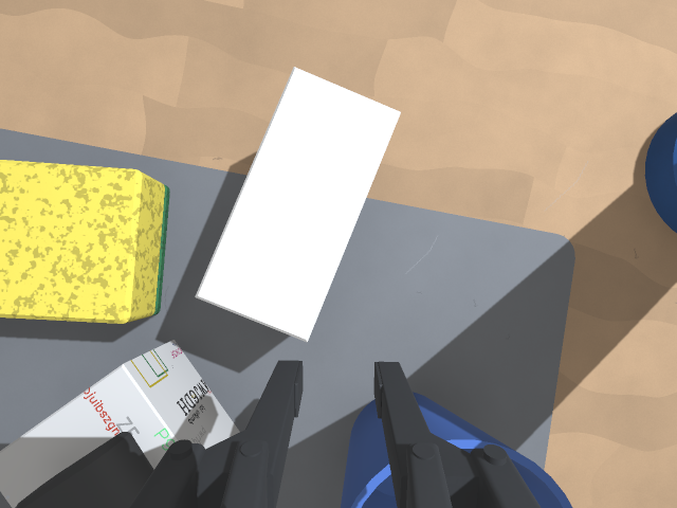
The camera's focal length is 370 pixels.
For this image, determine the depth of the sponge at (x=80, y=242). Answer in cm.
17.4 centimetres.

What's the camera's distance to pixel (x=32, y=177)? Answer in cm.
Somewhere near 17.4 centimetres.

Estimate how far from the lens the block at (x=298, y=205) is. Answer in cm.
I'd estimate 15.1 centimetres.

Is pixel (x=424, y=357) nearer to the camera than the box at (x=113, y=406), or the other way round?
That's the box at (x=113, y=406).

